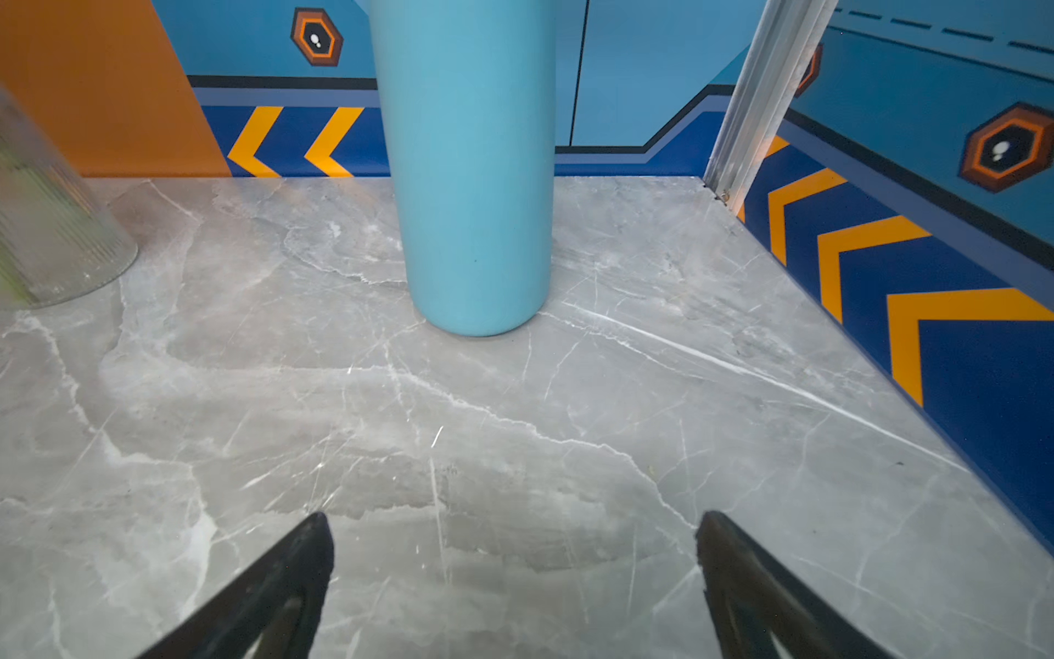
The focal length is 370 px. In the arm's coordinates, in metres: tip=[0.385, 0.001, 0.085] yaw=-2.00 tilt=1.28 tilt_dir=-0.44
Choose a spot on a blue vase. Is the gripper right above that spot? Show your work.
Blue vase: at (471, 171)
Where the gripper would land: (505, 604)
Offset right in the picture ≈ -0.020 m
Offset up in the picture ≈ 0.142 m
Picture right, in the arm's axes = (cos(yaw), sin(yaw)) = (cos(-2.00), sin(-2.00)) = (-0.416, -0.909)
Picture up, in the arm's axes = (-sin(yaw), cos(yaw)) = (0.909, -0.416)
Move = offset right × picture right + offset up × picture up = -0.020 × (-0.416, -0.909) + 0.142 × (0.909, -0.416) = (0.137, -0.041) m
Target = tip + move = (0.385, 0.001) + (0.137, -0.041) = (0.522, -0.040) m
Distance to move = √(0.137² + (-0.041)²) = 0.143 m
Lined up (within 0.02 m)? 0.143 ≥ 0.02, so no
